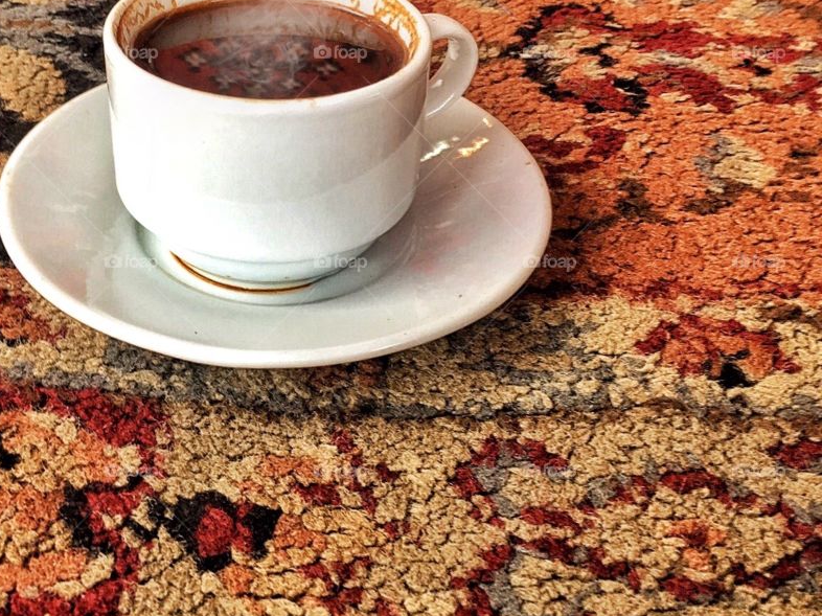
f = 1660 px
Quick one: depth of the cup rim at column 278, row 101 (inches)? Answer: I'd estimate 15.8 inches.
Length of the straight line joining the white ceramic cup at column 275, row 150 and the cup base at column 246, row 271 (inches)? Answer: About 1.5 inches.
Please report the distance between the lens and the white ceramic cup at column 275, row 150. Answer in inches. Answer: It's about 15.9 inches away.
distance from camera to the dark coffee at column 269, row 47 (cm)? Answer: Estimated at 45.3 centimetres.
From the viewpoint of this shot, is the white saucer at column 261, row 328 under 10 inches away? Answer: No
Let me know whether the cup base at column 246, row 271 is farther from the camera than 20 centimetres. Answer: Yes
